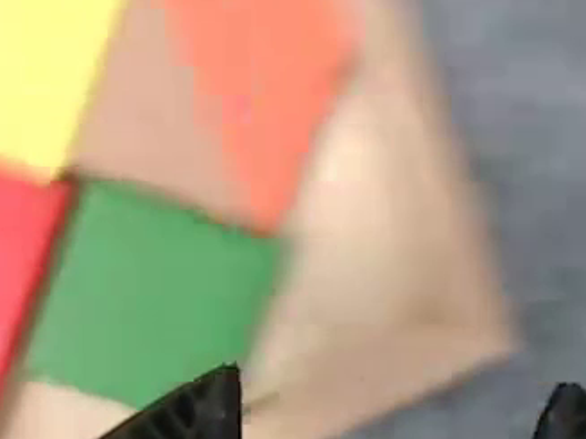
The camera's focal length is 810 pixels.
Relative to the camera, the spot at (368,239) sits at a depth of 14.8 centimeters.
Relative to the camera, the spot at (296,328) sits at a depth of 14.8 centimeters.
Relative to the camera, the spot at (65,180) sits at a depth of 13.8 centimeters.
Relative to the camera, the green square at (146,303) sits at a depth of 14.1 centimeters.
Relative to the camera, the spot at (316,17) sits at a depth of 14.0 centimeters.
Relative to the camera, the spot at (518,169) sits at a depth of 15.2 centimeters.
